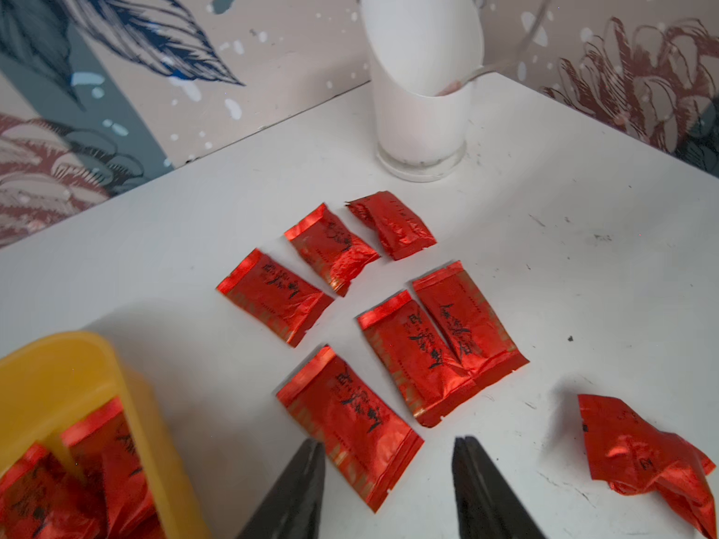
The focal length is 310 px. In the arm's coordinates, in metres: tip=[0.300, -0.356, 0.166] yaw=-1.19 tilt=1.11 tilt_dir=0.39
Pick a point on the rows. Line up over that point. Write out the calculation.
Rows: at (351, 423)
Spot straight below the gripper: (394, 487)
Error right in the image ≈ -0.031 m
Error up in the image ≈ 0.037 m
Image right, in the arm's axes = (cos(yaw), sin(yaw)) = (cos(-1.19), sin(-1.19)) = (0.372, -0.928)
Image up, in the arm's axes = (-sin(yaw), cos(yaw)) = (0.928, 0.372)
Move = error right × image right + error up × image up = -0.031 × (0.372, -0.928) + 0.037 × (0.928, 0.372) = (0.023, 0.043) m
Goal = tip + move = (0.300, -0.356) + (0.023, 0.043) = (0.323, -0.313) m
Distance to move = √(0.023² + 0.043²) = 0.049 m
Lined up before the move (within 0.02 m)? 0.049 ≥ 0.02, so no
